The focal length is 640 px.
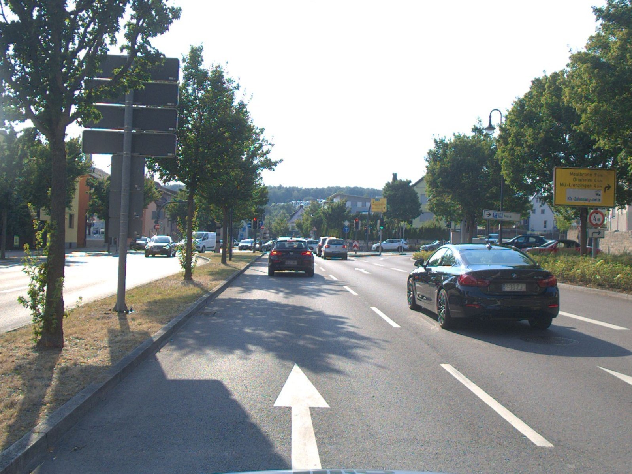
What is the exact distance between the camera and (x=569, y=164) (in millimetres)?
25683

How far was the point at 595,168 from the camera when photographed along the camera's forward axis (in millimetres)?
23948

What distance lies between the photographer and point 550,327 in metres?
10.5

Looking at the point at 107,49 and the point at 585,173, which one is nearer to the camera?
the point at 107,49

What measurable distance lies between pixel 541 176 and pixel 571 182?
165cm

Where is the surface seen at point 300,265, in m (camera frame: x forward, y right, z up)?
(23.79, -0.57, -1.02)

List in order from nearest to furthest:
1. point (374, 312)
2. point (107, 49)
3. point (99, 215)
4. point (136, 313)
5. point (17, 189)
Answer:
point (107, 49)
point (136, 313)
point (374, 312)
point (17, 189)
point (99, 215)

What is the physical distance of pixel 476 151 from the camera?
119ft

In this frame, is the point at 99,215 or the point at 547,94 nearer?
the point at 547,94

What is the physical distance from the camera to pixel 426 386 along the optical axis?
21.7 feet

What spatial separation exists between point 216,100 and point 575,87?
10.4 meters

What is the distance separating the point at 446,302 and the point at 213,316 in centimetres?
431

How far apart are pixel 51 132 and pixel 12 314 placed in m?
5.61

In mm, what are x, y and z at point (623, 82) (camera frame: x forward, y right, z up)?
(16962, 8139, 3895)

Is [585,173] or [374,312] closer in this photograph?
[374,312]

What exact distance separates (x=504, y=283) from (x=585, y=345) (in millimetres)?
1416

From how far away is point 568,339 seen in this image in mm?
9641

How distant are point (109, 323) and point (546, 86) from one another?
21.3 m

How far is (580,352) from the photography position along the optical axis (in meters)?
8.46

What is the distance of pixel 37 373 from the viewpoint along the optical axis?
20.7 feet

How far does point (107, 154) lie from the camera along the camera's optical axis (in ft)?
36.7

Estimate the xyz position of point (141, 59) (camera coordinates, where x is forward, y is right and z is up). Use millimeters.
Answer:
(7993, -2201, 2125)

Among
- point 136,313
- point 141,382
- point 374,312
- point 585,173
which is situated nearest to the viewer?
point 141,382
